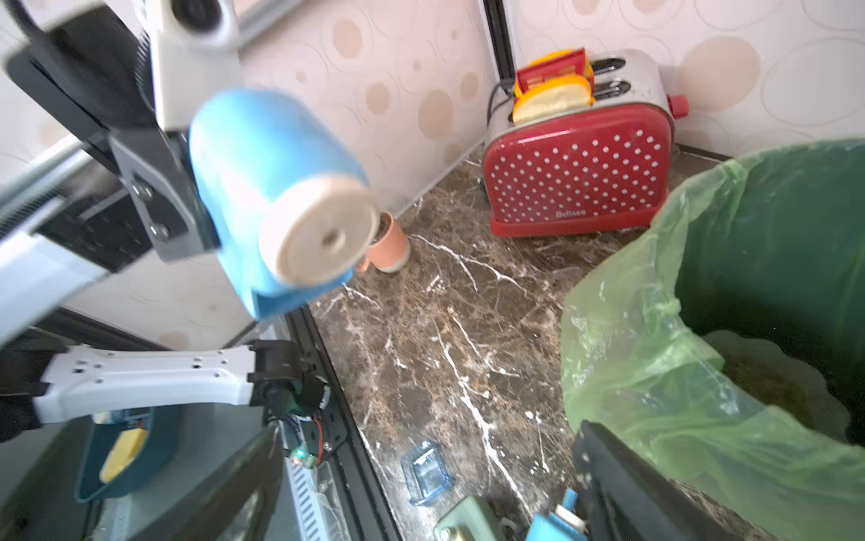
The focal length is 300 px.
> Which way is the blue canister from the fingertips, left or right, and how far?
a: left: 50 mm
b: right: 50 mm
a
> How far does the TCP still need to travel forward to reach the level of the blue canister?
a: 19 mm
b: 39 mm
b
